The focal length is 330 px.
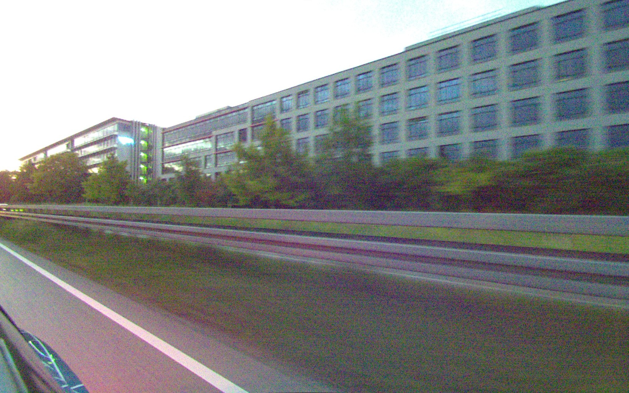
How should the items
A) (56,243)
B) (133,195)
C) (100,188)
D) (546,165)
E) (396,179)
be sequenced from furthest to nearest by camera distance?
(100,188) → (133,195) → (396,179) → (546,165) → (56,243)

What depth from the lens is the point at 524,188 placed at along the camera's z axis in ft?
72.1

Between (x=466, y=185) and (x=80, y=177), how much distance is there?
265 feet

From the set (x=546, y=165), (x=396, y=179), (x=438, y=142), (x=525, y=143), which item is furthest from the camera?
(x=438, y=142)

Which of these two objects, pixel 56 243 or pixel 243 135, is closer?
pixel 56 243

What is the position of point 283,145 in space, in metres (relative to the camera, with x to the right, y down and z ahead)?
(-2.76, -5.09, 34.64)

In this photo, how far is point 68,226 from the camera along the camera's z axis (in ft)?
40.9

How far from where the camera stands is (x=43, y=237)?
12.2 metres

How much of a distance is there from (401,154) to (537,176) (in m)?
16.7

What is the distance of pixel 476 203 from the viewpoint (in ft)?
80.1

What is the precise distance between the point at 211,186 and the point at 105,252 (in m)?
39.3

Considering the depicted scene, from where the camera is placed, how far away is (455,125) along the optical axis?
39.4 meters

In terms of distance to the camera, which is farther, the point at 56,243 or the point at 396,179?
the point at 396,179

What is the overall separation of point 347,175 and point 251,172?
1092cm

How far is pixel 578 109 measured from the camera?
1269 inches

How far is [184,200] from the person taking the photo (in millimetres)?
43216

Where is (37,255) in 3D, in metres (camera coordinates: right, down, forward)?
(-7.76, 1.68, 9.33)

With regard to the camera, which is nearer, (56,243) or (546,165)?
(56,243)

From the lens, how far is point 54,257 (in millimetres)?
9112

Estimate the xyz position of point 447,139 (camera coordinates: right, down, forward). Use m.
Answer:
(14.67, -5.83, 34.66)

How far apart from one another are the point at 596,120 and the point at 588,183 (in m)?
11.3

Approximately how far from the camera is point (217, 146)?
61.1m

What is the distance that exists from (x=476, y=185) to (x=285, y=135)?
19.5 meters
